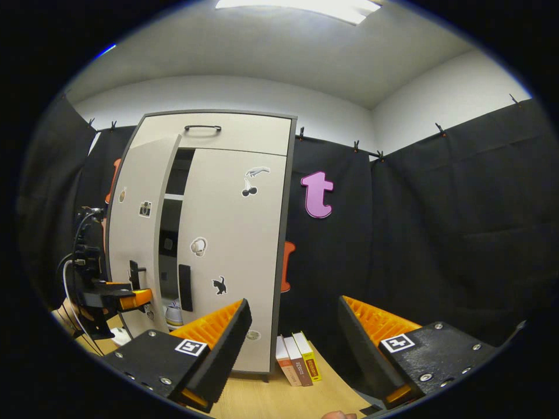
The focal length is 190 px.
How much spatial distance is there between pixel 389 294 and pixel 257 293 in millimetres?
786

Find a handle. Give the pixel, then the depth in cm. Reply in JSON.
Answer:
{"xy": [202, 127], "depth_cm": 47.6}

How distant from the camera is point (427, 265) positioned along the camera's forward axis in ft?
2.065

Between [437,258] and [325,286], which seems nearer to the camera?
[437,258]

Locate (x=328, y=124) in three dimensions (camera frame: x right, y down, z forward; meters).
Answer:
(0.502, -1.024, 1.721)

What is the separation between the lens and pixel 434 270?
22.85 inches

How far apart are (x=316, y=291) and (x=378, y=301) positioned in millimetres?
385

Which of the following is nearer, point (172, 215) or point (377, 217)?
point (172, 215)

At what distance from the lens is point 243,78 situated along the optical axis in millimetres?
1646

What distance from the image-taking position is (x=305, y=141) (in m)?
1.037

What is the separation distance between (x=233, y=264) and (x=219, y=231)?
0.094 m

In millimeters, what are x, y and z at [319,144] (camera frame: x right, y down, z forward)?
(241, -454, 1050)

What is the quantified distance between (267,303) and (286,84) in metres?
2.358

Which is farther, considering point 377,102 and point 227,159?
point 377,102

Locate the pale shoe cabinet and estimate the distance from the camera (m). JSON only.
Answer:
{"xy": [232, 233], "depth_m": 0.427}

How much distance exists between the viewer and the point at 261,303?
0.411 m

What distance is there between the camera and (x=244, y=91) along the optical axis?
63.89 inches

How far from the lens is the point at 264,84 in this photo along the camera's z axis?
1683 mm

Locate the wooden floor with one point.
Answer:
(266, 396)

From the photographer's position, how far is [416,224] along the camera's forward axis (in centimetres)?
75.5

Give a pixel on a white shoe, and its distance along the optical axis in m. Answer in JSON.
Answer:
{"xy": [173, 313], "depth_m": 0.427}
